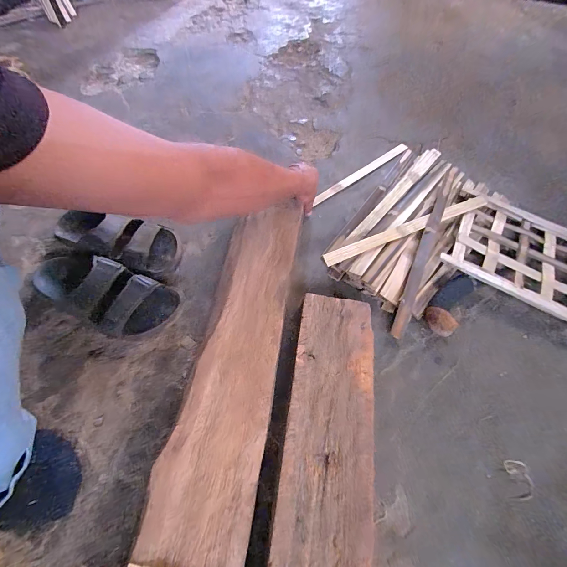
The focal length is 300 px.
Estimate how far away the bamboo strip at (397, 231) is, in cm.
57.7
